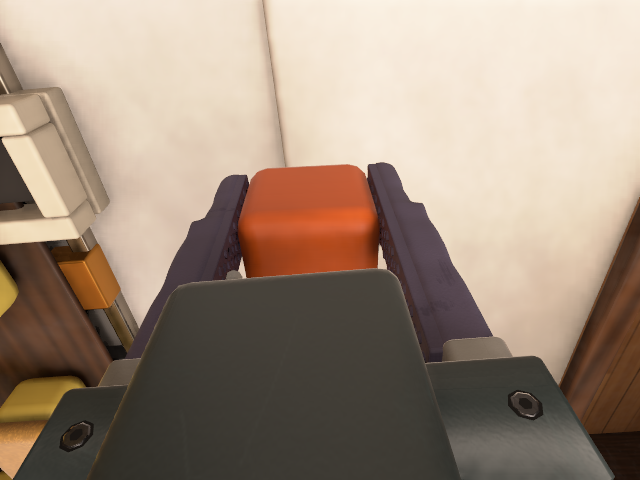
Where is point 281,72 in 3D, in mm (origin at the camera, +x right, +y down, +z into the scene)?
(-27, -119, 272)

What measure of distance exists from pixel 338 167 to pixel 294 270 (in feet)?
0.160

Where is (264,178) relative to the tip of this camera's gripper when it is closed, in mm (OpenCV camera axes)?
(-17, -1, -17)

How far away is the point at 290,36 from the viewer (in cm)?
25.9

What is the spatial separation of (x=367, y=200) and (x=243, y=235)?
4.4 centimetres

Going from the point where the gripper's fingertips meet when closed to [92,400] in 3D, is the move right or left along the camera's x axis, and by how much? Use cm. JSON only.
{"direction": "left", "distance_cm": 3.3}

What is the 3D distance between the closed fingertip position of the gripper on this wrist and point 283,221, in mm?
45

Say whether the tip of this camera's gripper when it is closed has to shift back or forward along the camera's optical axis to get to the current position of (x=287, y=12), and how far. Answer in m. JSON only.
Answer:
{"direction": "forward", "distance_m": 0.085}

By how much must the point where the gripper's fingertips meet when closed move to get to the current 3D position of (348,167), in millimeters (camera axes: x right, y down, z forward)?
(16, -6, -12)

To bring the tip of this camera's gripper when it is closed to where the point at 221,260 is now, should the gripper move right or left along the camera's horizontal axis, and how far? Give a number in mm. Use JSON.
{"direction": "left", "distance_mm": 25}

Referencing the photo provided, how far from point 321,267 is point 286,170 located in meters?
0.046

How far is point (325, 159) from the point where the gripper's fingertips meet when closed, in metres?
0.148

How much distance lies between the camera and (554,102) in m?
0.287

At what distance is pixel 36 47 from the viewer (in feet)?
0.896

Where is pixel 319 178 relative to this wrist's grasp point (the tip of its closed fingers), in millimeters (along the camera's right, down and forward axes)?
(5, 0, -19)

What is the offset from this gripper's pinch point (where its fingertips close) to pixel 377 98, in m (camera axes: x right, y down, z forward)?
(0.048, -0.082, 0.116)

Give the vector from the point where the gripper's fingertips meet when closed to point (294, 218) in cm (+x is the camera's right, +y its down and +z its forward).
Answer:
(-0.4, 1.6, -4.1)

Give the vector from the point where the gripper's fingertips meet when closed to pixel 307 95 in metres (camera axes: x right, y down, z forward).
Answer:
(-0.004, -0.083, 0.114)

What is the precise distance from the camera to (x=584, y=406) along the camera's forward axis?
472 mm

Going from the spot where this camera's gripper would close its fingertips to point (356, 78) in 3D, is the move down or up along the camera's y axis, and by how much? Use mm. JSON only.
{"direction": "up", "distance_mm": 93}
